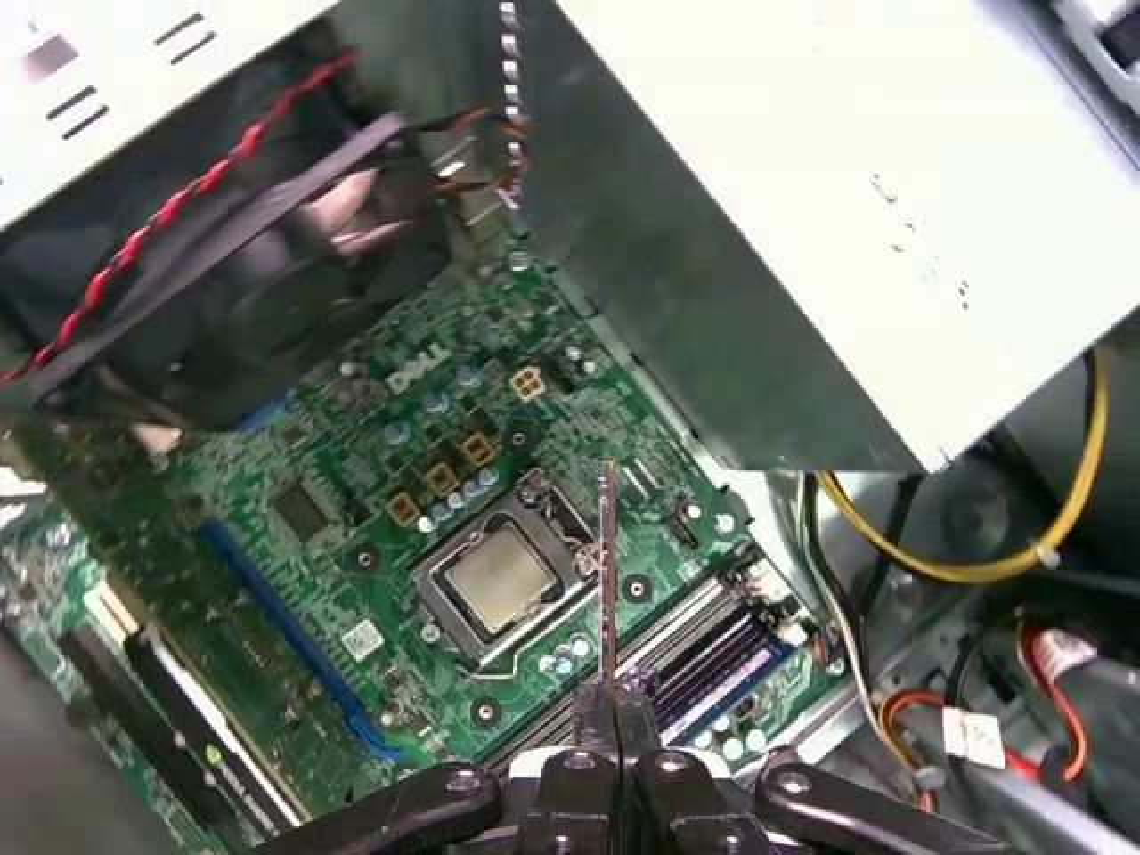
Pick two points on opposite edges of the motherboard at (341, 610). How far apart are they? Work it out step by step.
Physical size ≈ 24.4 cm
Edge pixels: (98, 705), (701, 470)
Size in the image = √((701 − 98)² + (705 − 470)²) = 647 px
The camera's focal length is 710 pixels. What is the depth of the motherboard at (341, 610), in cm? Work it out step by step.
Depth = focal length × physical size ÷ size in the image = 710 × 24.4 ÷ 647 = 26.8 cm
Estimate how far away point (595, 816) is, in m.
0.095
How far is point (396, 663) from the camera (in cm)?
27.1
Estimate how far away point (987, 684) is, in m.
0.289
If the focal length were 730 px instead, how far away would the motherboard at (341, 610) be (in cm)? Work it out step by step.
Depth = focal length × physical size ÷ size in the image = 730 × 24.4 ÷ 647 = 27.5 cm
